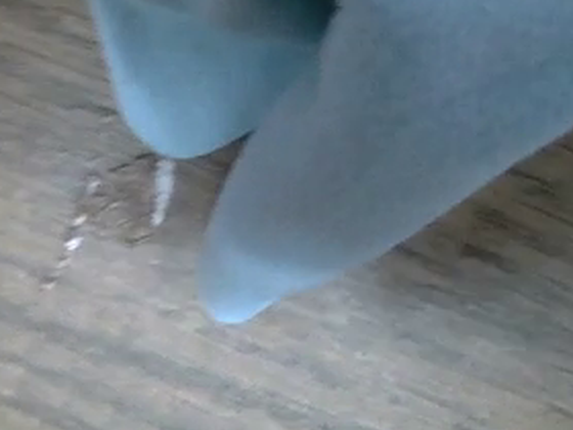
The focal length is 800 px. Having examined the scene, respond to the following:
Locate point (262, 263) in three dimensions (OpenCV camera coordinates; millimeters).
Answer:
(-3, 6, 95)

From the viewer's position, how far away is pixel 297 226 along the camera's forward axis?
0.269 feet

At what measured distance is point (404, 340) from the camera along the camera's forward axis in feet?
0.400

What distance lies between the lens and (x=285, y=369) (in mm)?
127

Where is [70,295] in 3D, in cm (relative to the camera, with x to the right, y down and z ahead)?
(-3.5, 1.3, 12.7)

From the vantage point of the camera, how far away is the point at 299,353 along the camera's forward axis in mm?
125

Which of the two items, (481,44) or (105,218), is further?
(105,218)

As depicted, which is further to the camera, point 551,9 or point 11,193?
point 11,193

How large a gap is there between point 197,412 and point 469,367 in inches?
1.72

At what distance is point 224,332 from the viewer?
12.6cm

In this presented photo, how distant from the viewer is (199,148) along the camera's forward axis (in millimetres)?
113

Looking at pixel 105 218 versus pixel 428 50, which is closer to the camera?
pixel 428 50

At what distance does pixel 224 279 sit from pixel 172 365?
0.026m

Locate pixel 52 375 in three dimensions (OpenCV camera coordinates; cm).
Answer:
(-4.1, 2.8, 13.4)

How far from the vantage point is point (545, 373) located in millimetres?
121

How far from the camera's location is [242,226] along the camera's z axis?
93 millimetres

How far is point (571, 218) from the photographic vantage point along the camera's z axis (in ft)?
0.366

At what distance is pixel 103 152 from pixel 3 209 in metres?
0.021

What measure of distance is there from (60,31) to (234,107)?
2.7 centimetres
